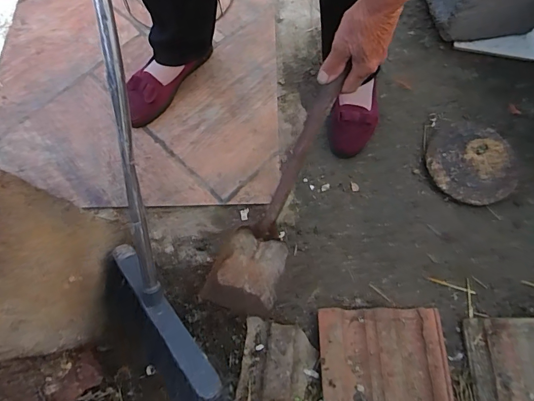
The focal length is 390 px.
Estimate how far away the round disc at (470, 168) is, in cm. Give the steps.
Edge pixels: (423, 162), (517, 162)
Real size ≈ 18.8 cm
Size in pixels = 517 − 423 = 94 px
Depth = focal length × real size / size in pixels = 390 × 18.8 / 94 = 78.0 cm
